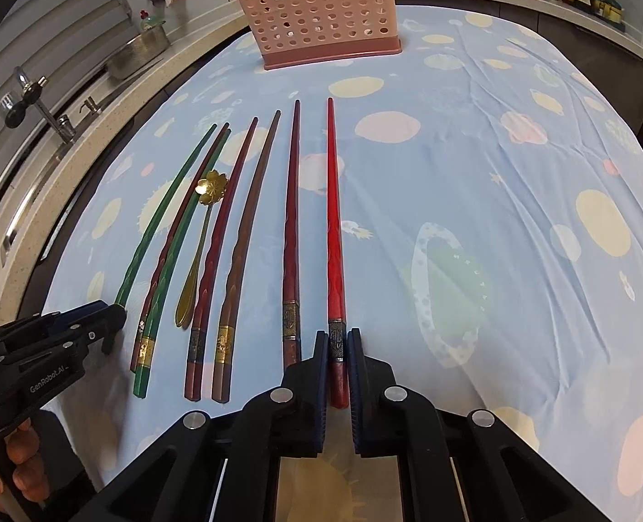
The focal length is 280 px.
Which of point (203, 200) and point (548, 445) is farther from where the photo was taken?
point (203, 200)

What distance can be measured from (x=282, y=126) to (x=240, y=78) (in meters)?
0.19

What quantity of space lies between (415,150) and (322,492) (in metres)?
0.20

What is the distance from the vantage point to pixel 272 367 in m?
0.12

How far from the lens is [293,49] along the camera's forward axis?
0.28 m

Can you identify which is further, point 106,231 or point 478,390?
point 106,231

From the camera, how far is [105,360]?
0.504 ft

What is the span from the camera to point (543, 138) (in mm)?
151

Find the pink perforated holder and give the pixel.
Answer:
[320,15]

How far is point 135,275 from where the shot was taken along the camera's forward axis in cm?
18.4

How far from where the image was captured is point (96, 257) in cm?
21.6

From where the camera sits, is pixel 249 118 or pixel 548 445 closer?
pixel 548 445

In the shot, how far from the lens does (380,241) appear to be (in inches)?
5.64

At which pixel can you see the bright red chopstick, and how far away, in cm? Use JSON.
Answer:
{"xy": [336, 238], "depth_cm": 14.9}

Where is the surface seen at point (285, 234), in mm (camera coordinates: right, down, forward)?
(-21, -15, 160)

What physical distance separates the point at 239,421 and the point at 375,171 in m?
0.15

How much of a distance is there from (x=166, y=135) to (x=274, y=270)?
27.4 centimetres

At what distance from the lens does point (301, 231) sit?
0.16 meters

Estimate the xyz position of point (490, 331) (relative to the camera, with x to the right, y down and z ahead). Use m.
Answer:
(0.074, 0.031, 0.107)
